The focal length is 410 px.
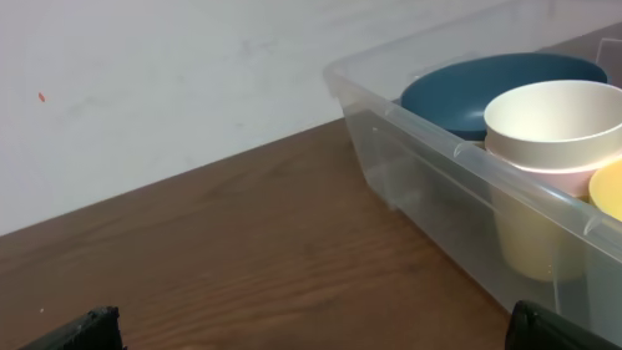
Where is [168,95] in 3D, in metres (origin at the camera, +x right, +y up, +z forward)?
(-0.197, 0.110, 0.559)

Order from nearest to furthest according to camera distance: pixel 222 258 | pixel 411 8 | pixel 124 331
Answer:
pixel 124 331, pixel 222 258, pixel 411 8

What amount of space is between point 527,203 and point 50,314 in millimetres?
442

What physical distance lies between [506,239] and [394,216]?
6.83 inches

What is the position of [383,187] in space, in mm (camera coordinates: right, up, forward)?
(72, -13, 407)

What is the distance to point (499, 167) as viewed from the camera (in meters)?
0.192

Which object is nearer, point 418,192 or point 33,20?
point 418,192

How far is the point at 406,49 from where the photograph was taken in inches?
16.69

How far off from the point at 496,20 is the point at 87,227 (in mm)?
571

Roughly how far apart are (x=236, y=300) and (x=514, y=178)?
0.256 meters

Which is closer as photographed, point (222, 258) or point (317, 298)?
point (317, 298)

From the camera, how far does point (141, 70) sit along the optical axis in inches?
21.10

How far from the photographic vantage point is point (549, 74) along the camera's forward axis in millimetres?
384

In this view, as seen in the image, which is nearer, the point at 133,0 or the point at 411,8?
the point at 133,0

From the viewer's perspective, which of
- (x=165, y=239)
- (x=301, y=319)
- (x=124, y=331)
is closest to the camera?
(x=301, y=319)

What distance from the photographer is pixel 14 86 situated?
1.669 ft

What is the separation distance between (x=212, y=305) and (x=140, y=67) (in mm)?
345

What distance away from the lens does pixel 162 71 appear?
543mm

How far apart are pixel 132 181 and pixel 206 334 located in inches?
13.81

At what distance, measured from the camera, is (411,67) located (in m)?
0.431

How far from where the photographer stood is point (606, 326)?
0.184m

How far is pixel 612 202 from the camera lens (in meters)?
0.211

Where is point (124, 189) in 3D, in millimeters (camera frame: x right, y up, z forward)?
(-282, -23, 604)
